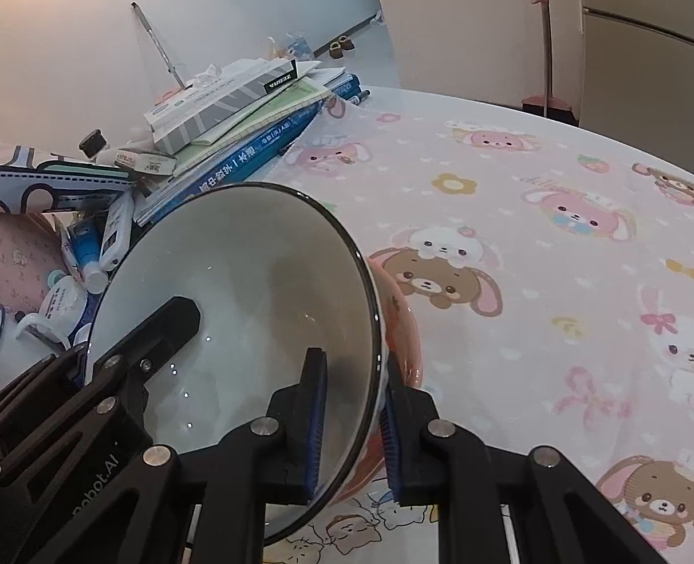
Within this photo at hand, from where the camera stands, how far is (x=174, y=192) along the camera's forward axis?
12.08 inches

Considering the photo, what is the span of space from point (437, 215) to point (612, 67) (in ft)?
3.158

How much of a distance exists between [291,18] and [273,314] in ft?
9.798

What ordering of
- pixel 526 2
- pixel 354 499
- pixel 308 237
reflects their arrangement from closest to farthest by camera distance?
pixel 308 237 → pixel 354 499 → pixel 526 2

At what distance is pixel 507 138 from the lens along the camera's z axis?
0.934 feet

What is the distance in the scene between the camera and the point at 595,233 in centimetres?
20.4

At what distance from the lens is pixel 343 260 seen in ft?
0.363

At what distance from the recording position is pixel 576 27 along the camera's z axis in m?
0.769

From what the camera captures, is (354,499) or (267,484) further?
(354,499)

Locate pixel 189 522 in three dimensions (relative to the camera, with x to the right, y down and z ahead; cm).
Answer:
(-3.6, 5.7, 6.2)

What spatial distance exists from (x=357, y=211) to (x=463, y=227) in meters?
0.085

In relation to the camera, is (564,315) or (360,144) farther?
(360,144)

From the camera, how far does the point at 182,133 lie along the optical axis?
1.076 feet

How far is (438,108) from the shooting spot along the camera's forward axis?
34.1 cm

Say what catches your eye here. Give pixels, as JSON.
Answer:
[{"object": "pink-orange patterned bowl", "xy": [402, 340]}]

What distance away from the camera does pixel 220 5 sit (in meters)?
1.710

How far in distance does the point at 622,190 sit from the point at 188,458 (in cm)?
32.3

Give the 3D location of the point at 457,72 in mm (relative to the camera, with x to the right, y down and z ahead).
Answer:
(523, -982, 1387)
